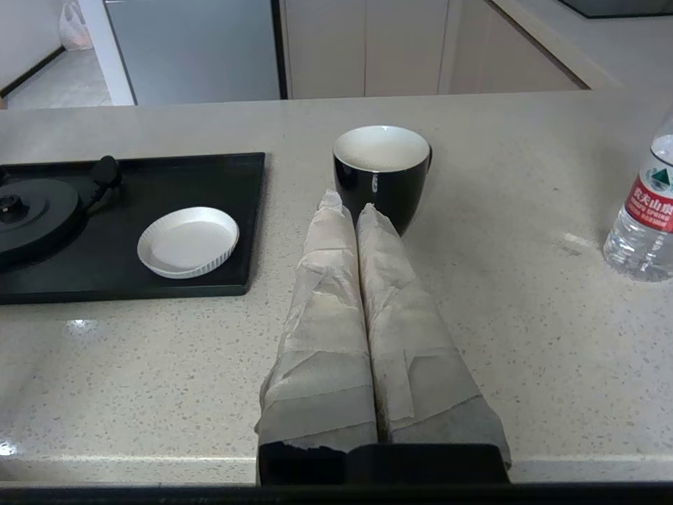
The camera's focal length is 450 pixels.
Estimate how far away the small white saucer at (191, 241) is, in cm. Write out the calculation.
Physical size ≈ 9.6 cm
Edge pixels: (140, 259), (237, 227)
Apparent size = √((237 − 140)² + (259 − 227)²) = 102 px
Distance = focal length × physical size ÷ apparent size = 450 × 9.6 ÷ 102 = 42.4 cm
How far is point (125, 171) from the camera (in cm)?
55.4
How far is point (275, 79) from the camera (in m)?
1.651
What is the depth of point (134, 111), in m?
0.676
